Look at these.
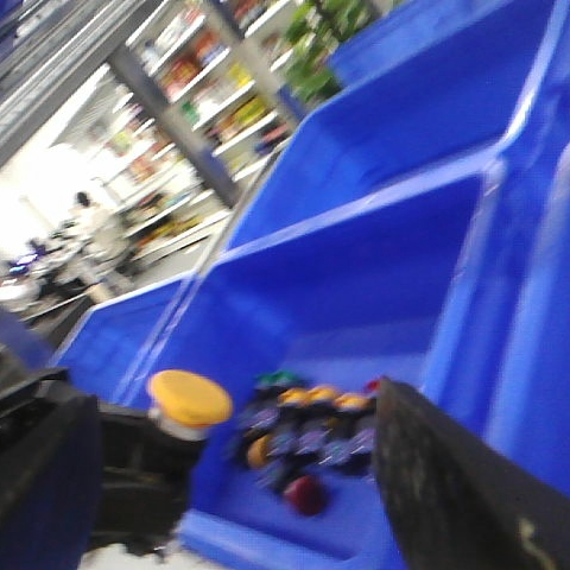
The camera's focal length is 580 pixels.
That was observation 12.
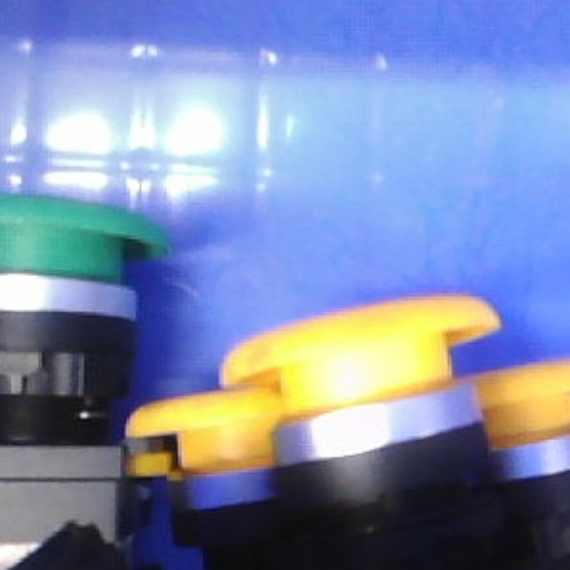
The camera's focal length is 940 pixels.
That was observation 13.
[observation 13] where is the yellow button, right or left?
Right.

